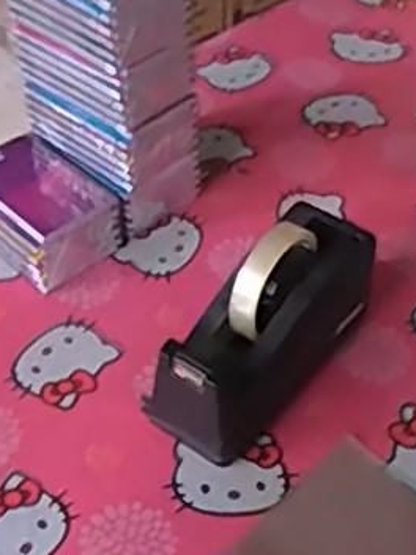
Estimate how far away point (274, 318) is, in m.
0.658
